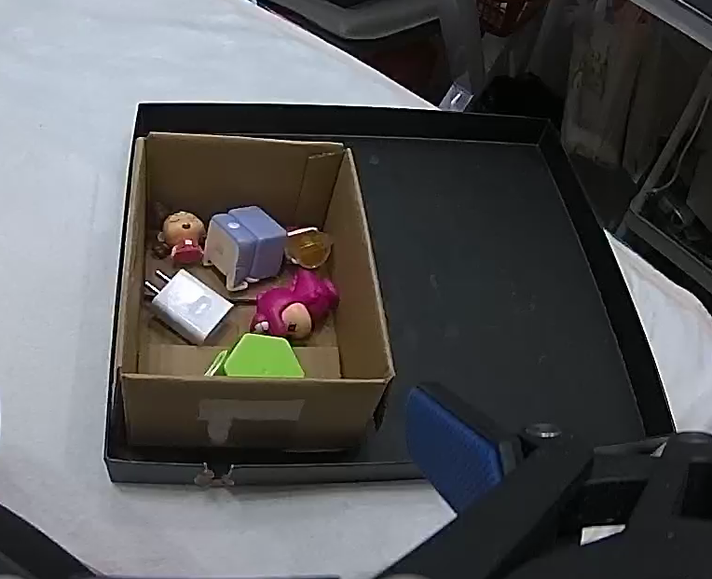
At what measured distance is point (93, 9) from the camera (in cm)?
71.9

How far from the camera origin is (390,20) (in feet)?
2.826

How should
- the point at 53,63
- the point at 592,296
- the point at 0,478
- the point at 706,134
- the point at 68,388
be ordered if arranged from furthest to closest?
the point at 706,134
the point at 53,63
the point at 592,296
the point at 68,388
the point at 0,478

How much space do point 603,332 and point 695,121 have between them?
1.426 ft

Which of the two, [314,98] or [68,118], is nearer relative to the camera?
[68,118]

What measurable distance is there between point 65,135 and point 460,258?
0.364 meters

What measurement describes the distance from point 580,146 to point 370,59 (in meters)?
0.324

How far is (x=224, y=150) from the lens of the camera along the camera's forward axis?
0.467 m

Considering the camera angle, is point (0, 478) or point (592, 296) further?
point (592, 296)

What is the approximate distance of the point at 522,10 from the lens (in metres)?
0.842

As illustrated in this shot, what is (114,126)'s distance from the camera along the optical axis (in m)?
0.591

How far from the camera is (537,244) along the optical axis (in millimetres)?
597

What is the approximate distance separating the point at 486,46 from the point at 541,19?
15.7cm

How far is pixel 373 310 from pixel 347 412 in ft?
0.208

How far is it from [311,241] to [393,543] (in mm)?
216

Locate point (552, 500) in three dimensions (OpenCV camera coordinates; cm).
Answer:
(2.5, 2.6, 8.2)

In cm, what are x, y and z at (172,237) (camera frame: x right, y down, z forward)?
(-13.0, -3.7, 48.1)

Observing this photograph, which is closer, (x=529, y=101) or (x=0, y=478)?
(x=0, y=478)

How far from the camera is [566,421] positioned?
0.492 meters

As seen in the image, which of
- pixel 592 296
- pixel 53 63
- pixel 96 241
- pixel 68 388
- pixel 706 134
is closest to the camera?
pixel 68 388

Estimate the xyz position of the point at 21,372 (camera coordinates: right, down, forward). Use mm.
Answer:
(-217, 58, 418)

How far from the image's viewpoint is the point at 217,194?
494 millimetres

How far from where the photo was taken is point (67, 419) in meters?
0.407
